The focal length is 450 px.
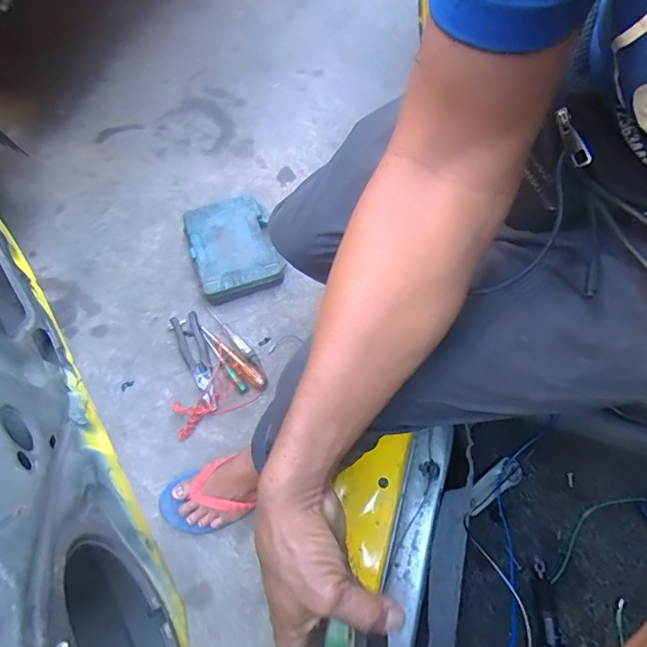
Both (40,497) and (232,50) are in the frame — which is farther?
(232,50)

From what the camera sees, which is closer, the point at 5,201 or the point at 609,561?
the point at 609,561

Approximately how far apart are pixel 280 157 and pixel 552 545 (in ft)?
3.240

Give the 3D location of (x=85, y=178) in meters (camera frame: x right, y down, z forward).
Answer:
(-0.605, -0.368, 1.135)

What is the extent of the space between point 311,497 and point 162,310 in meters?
0.749

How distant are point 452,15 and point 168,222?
97.9cm

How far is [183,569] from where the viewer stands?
74.7 centimetres

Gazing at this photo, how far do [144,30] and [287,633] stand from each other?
156.6 cm

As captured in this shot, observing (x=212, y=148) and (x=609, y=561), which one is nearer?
(x=609, y=561)

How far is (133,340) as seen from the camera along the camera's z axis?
942 mm

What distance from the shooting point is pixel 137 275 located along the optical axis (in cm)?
99.8

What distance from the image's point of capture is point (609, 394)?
339mm

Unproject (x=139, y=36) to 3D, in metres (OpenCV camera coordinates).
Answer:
(-0.548, -0.855, 1.332)

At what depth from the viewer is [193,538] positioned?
0.766 meters

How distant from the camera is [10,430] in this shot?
0.374m

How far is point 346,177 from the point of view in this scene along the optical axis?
0.521 m

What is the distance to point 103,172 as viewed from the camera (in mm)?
1146

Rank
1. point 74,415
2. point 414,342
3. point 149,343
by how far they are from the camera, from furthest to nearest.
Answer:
point 149,343, point 74,415, point 414,342

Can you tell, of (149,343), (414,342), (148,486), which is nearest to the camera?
(414,342)

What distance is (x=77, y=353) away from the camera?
92.0 centimetres

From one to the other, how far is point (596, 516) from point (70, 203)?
123.0cm

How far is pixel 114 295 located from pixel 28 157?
0.394 meters

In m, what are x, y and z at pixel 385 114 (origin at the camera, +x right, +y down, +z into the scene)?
(0.070, -0.236, 0.505)
